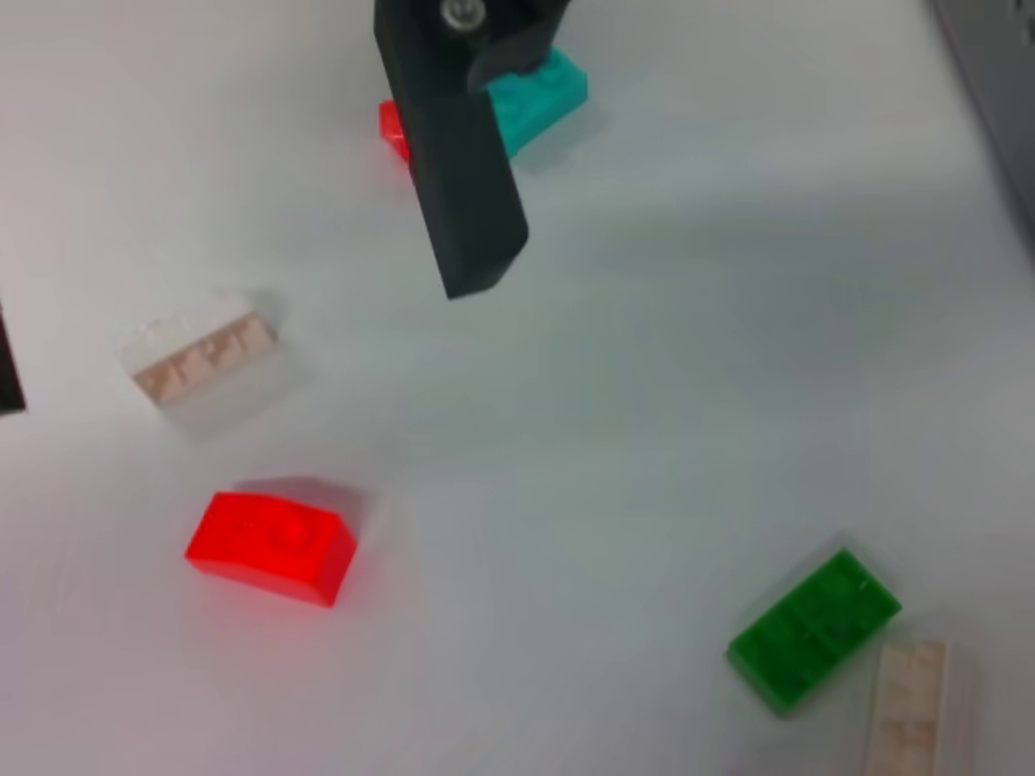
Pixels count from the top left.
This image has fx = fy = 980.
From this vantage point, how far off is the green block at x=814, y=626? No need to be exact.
20 cm.
